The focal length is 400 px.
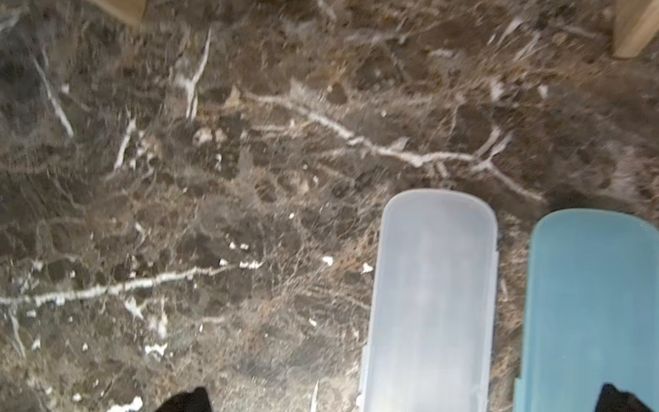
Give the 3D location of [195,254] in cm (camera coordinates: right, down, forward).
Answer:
(-9.6, 3.2, 32.2)

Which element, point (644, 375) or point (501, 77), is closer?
point (644, 375)

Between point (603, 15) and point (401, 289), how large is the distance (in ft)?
0.72

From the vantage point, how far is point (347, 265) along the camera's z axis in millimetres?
282

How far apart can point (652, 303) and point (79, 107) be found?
1.470 ft

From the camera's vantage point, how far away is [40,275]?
370 mm

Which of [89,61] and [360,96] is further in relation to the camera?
[89,61]

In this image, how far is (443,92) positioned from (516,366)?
0.576ft

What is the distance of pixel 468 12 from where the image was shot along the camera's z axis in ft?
0.88

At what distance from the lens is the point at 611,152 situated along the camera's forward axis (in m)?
0.23

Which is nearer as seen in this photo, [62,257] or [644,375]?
[644,375]

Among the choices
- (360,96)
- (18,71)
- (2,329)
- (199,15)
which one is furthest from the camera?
(18,71)

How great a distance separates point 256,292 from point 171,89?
171 millimetres

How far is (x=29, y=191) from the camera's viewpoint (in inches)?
15.14

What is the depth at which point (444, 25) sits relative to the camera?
0.27 metres

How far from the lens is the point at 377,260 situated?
26.2 centimetres

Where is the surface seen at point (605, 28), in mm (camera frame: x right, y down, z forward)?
(185, -111, 235)

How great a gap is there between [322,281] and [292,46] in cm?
16.8

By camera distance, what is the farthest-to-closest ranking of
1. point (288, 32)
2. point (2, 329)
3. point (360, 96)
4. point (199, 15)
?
point (2, 329) → point (199, 15) → point (288, 32) → point (360, 96)

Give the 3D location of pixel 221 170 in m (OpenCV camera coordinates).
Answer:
(-0.079, -0.027, 0.323)

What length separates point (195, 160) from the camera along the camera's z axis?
13.06 inches

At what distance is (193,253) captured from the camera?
323mm

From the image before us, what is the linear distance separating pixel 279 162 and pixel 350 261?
0.287ft
